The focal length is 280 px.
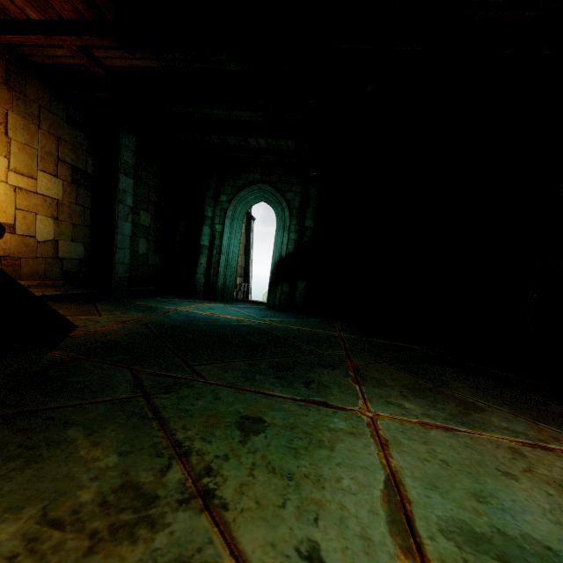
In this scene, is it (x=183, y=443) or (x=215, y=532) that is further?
(x=183, y=443)

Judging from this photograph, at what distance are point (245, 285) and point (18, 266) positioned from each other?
13.5m

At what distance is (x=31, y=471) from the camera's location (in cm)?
161

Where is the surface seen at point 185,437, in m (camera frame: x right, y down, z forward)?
(-0.72, 1.17, 2.10)

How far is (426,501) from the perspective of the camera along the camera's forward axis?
1779 millimetres

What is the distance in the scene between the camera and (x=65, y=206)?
22.5 ft

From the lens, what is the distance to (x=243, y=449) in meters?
2.06

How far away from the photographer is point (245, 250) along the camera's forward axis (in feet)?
63.9

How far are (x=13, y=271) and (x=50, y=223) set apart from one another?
135 cm

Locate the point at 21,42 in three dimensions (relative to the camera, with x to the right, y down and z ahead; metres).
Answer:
(-4.61, -4.24, 5.00)

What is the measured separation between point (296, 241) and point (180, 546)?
9002 mm

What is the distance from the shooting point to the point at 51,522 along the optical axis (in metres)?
1.33

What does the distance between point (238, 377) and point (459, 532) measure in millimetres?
2366

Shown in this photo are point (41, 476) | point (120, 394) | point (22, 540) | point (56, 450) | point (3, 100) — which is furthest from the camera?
point (3, 100)

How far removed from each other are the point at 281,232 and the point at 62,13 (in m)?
7.05

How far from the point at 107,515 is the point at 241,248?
17662 mm

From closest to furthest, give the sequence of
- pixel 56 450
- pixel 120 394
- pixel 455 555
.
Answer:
pixel 455 555
pixel 56 450
pixel 120 394

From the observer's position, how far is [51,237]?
21.4 feet

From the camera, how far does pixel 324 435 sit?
2.37 metres

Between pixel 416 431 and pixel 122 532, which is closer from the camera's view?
pixel 122 532

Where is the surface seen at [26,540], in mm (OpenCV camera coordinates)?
(-1120, 1140, 1238)

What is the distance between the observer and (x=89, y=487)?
5.10 feet
